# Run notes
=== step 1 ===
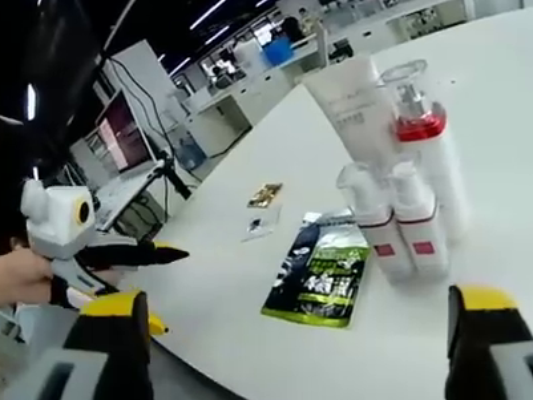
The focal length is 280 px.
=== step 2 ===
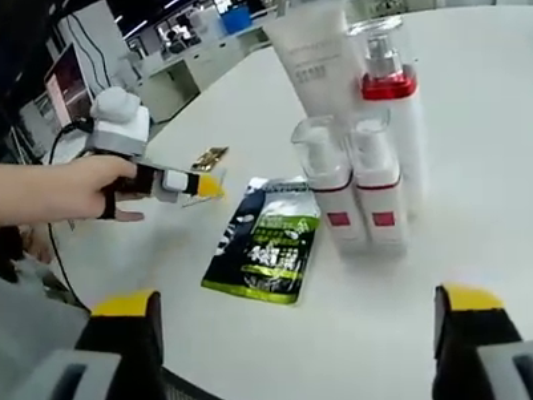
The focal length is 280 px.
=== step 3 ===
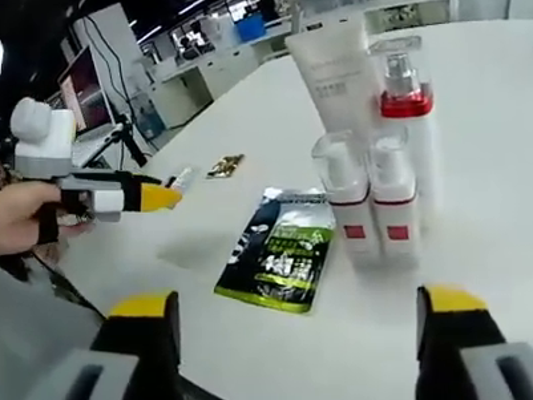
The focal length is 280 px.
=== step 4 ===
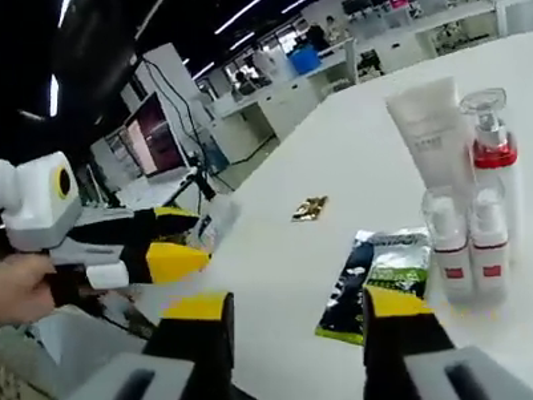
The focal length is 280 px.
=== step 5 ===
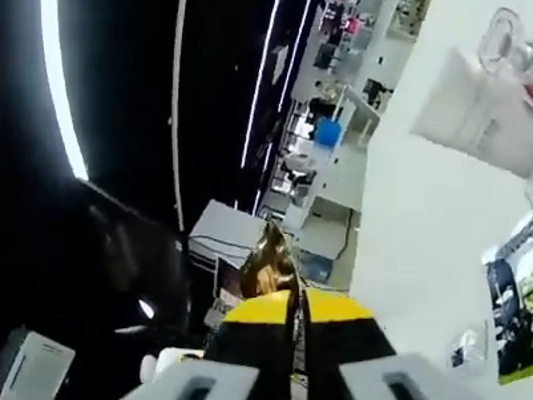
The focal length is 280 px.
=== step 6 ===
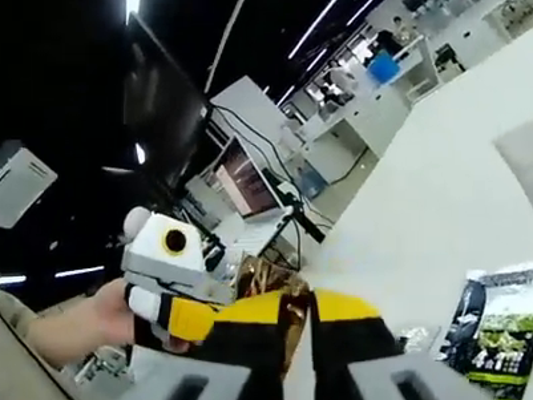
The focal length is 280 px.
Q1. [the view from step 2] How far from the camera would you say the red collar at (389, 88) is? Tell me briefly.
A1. Roughly 154 mm from the viewpoint.

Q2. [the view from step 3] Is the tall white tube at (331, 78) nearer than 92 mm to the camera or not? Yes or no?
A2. no

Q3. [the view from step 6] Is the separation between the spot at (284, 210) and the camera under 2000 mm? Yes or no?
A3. yes

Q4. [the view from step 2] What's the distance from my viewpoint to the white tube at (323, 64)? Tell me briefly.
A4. Approximately 176 mm.

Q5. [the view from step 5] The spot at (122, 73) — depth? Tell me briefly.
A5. Depth: 2103 mm.

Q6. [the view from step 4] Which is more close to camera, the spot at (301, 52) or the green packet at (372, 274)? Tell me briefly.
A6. The green packet at (372, 274), by the look of it.

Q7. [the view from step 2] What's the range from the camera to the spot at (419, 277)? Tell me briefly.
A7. Somewhere near 185 mm.

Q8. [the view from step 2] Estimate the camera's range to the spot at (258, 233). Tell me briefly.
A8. Estimated at 296 mm.

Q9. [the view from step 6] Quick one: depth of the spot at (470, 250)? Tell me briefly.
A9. Somewhere near 294 mm.

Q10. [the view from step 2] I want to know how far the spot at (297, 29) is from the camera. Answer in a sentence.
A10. It's about 167 mm away.

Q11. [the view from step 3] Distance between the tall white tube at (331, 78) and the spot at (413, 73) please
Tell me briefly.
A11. About 61 mm apart.

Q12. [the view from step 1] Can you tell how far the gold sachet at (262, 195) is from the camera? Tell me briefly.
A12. Roughly 536 mm from the viewpoint.

